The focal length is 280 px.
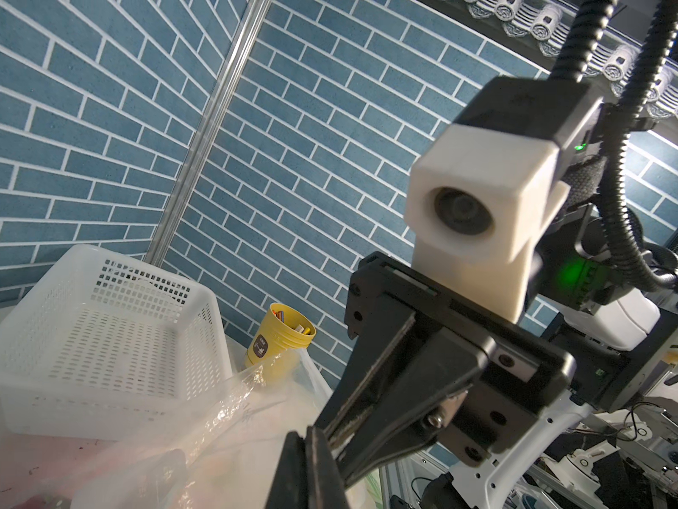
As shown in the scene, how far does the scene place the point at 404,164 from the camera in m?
0.689

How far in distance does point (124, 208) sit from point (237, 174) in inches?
10.43

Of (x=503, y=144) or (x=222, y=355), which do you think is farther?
(x=222, y=355)

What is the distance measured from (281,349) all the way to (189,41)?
0.593 m

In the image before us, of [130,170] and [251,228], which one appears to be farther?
[251,228]

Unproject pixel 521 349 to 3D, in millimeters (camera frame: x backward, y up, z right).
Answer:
(-128, -38, 75)

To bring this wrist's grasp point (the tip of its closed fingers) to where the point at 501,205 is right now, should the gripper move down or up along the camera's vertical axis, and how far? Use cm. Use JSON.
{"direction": "up", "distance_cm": 6.7}

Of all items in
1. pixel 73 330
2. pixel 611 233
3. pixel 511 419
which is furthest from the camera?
pixel 73 330

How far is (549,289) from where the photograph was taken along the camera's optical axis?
228mm

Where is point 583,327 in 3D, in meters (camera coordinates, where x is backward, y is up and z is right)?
(-0.329, -0.073, 0.252)

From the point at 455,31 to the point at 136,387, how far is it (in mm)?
881

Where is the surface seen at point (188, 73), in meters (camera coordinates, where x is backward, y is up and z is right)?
(-0.578, 0.351, -0.317)

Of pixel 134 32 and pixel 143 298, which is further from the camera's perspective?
pixel 143 298

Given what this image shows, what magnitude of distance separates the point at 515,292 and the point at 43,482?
1.465 feet

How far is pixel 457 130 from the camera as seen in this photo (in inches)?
3.46

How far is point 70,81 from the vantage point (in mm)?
374

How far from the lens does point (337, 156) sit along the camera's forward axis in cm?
69.3

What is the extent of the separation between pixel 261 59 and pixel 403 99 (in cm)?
34.4

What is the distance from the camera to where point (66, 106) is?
38.1 centimetres

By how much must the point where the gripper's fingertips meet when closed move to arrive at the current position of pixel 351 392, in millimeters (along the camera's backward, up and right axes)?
(-26, 2, 16)

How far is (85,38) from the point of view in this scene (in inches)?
14.64

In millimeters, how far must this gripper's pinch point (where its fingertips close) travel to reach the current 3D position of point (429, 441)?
82

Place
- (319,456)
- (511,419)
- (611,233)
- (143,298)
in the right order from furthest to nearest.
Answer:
(143,298) > (611,233) > (511,419) > (319,456)

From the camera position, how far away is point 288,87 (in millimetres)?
685

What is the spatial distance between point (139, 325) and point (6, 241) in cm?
23.5

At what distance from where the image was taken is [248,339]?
2.427 feet

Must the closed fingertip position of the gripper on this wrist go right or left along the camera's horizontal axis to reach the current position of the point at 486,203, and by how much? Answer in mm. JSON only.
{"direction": "right", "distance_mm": 49}
